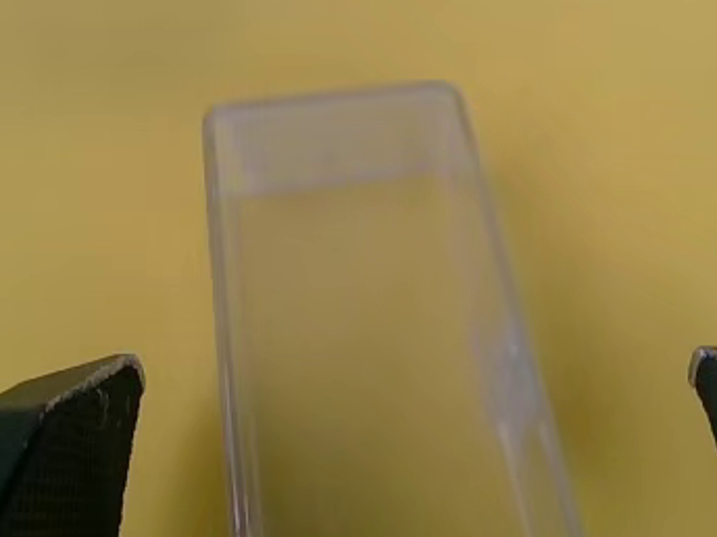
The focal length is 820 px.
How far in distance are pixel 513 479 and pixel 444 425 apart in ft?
0.041

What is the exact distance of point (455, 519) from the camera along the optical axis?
0.366 feet

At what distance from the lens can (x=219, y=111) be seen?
5.96 inches

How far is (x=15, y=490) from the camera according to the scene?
0.064 metres

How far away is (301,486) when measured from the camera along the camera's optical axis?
11.2 centimetres

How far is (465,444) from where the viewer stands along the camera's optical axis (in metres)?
0.118

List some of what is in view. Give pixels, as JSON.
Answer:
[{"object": "clear cover", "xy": [399, 440]}]

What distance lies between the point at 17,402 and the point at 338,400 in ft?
0.180

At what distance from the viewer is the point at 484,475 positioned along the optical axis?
0.378 ft

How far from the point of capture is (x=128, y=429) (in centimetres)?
9.4

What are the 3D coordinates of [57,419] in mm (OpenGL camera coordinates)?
(-27, -14, -73)

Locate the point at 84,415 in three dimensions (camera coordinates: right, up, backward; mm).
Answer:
(-27, -15, -81)

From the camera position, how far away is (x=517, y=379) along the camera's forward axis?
0.404 feet
